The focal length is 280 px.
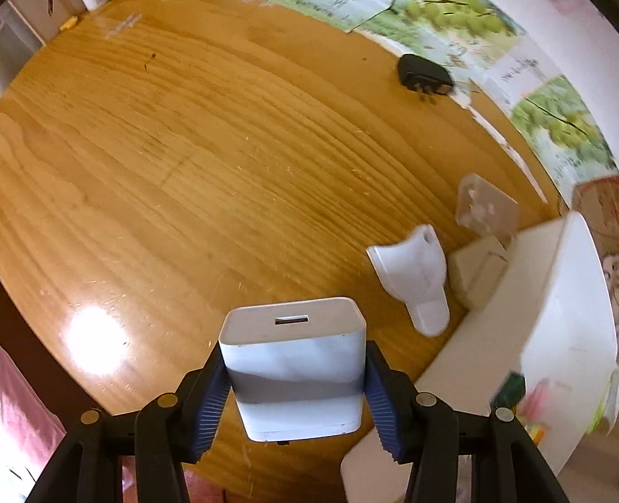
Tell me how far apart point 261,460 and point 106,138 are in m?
0.329

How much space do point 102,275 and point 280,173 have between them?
0.173 metres

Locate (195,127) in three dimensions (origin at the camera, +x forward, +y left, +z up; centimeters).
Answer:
(21.3, 9.7, 11.1)

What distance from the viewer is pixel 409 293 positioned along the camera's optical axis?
0.213m

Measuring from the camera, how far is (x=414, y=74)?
24.5 cm

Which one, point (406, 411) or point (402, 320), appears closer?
point (406, 411)

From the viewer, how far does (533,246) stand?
0.640 feet

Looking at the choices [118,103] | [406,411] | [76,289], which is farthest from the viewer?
[118,103]

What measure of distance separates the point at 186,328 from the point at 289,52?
28.3cm

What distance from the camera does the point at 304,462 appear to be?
19.4cm

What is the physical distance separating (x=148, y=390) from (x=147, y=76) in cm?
30.2

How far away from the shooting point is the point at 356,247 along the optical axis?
0.223m

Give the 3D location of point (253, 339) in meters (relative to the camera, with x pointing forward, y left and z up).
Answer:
(0.087, 0.018, -0.029)

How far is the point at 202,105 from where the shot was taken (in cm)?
21.6

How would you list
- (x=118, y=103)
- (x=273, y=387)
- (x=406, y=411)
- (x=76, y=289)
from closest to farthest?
(x=406, y=411) < (x=273, y=387) < (x=76, y=289) < (x=118, y=103)

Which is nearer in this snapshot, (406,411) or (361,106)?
(406,411)

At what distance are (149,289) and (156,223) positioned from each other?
5.3cm

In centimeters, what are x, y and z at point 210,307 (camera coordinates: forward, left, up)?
(19.8, 7.5, -4.1)

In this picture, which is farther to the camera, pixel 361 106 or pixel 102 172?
pixel 361 106

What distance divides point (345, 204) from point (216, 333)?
14.5 centimetres

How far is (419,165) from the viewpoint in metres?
0.245

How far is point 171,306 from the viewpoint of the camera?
0.633 feet

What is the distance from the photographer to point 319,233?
21.9 centimetres
